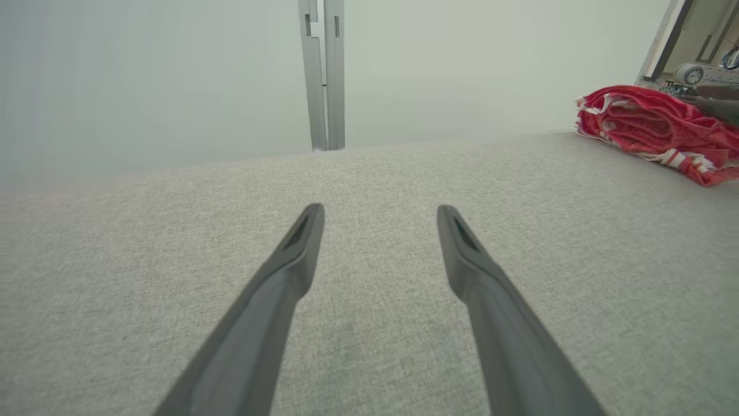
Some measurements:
### What's the range from the camera to the point at (279,62) (metres)? Return JSON.
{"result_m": 0.54}

### the depth at the point at (636,226) (metres)? Return JSON.
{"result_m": 0.22}

### Work out how far the point at (652,248) is from the camera's viewpoint. Give it in metres. Return JSON.
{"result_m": 0.20}

### I want to know how far the point at (68,122) is from the camera. Give it in metres. Return JSON.
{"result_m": 0.48}

### What is the distance between the camera and the point at (200,177) (metres)? Return JSON.
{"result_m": 0.27}

### What is the distance between the camera and the point at (367,145) (metres)? Return JSON.
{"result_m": 0.69}

### How far does the point at (432,37) lie from the point of view of this shot (metres)? Return JSON.
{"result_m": 0.60}

